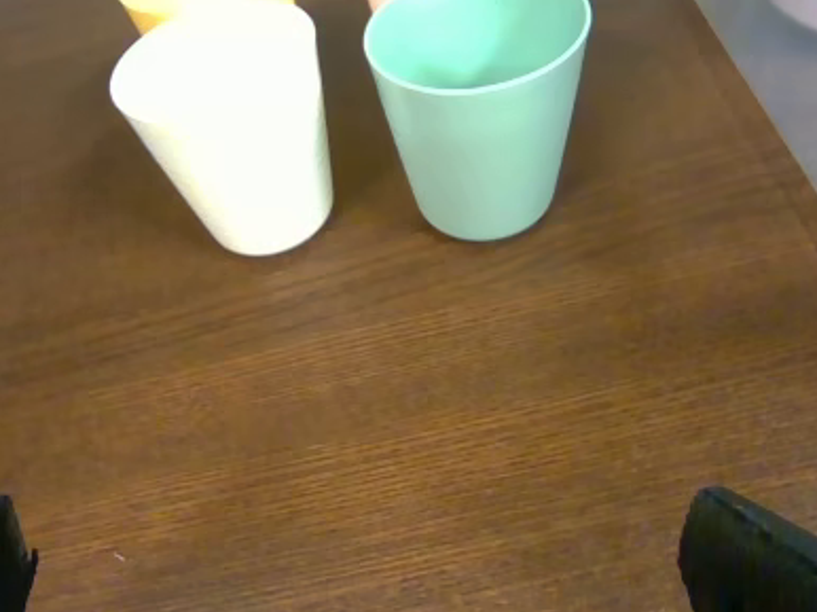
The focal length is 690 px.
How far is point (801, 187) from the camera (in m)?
0.27
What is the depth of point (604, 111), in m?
0.32
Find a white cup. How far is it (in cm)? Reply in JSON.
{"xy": [216, 81], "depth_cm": 28.1}
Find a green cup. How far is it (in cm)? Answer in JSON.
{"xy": [475, 41], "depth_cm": 27.3}
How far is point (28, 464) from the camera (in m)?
0.26
